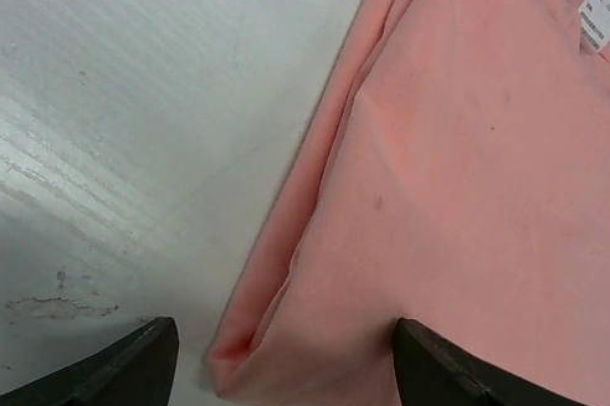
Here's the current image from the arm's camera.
> The salmon-pink t-shirt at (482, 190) right of the gripper?
[A] No
[B] Yes
B
> How much farther forward along the approach axis is the salmon-pink t-shirt than the fingertips?
[A] 9.1 centimeters
[B] 3.4 centimeters
[C] 5.5 centimeters
[D] 2.1 centimeters
C
